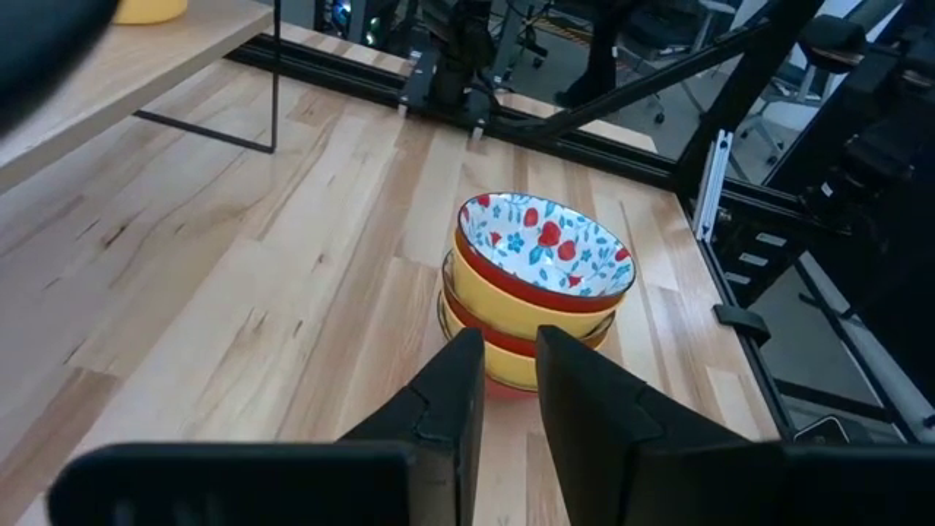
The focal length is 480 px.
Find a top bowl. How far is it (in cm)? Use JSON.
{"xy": [533, 246], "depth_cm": 36.2}
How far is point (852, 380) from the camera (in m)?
1.888
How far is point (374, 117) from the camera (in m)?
0.623
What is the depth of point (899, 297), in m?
1.990
